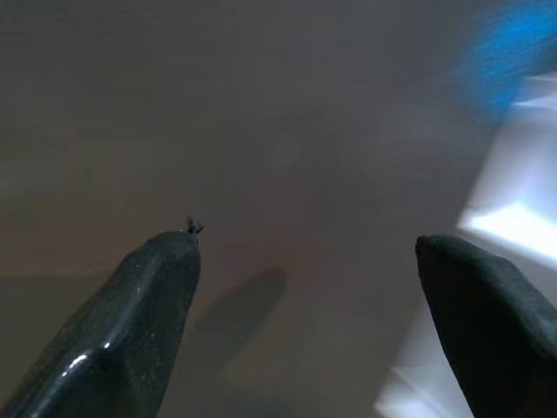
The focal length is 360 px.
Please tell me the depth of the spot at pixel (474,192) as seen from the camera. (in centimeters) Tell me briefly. Along the camera's viewing axis, the spot at pixel (474,192) is 17.3 cm out.
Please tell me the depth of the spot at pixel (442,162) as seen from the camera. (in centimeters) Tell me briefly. Along the camera's viewing axis, the spot at pixel (442,162) is 16.5 cm out.
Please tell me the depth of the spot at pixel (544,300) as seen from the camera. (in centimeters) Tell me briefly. Along the camera's viewing axis, the spot at pixel (544,300) is 6.4 cm out.
